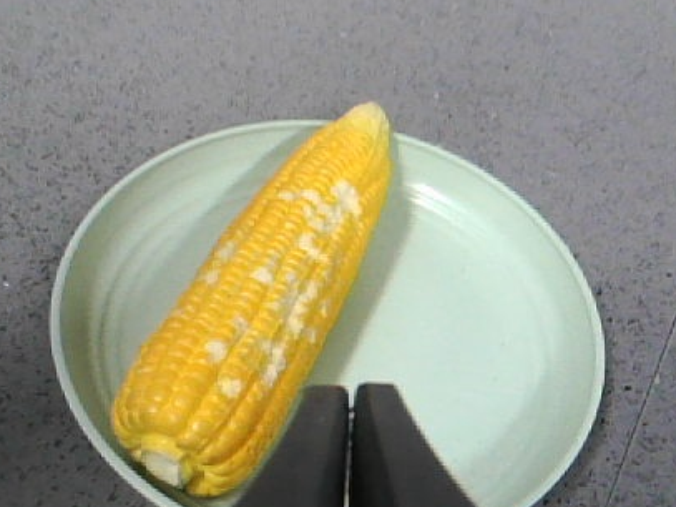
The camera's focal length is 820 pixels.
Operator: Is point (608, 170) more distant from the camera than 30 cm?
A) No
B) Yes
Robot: B
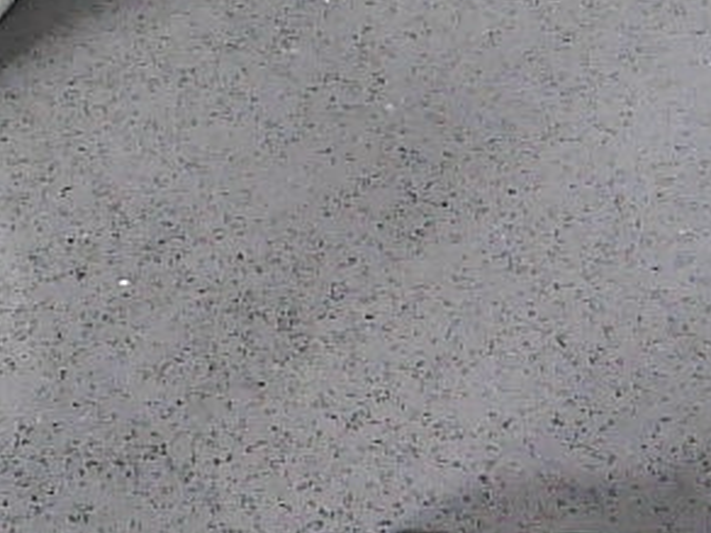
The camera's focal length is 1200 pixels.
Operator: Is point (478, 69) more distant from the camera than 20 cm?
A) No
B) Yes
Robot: B
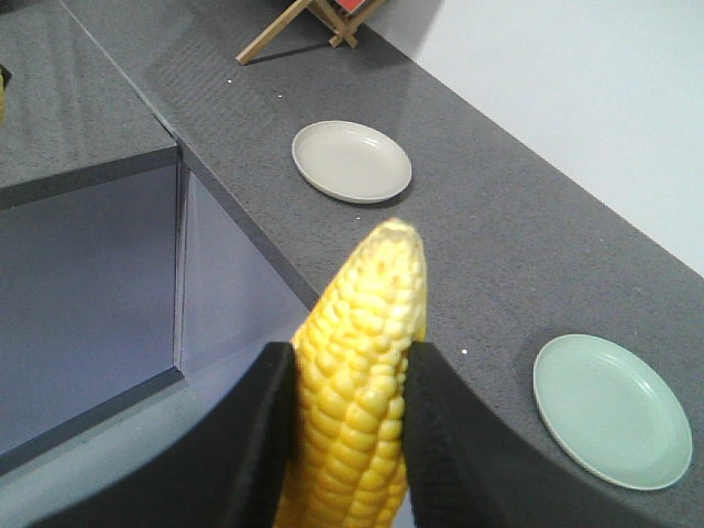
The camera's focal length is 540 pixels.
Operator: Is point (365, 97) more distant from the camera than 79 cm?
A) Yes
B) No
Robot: A
